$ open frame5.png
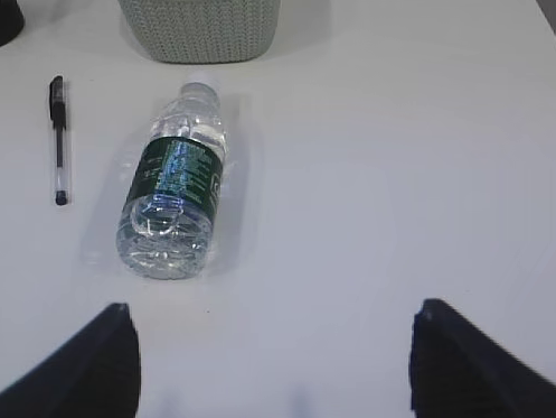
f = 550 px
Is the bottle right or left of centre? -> left
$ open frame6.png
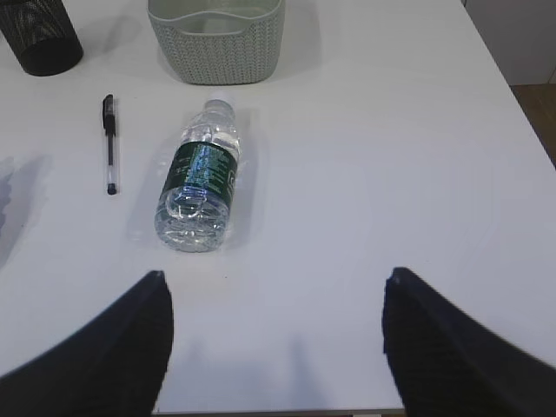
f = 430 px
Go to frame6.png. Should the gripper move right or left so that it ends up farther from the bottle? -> right
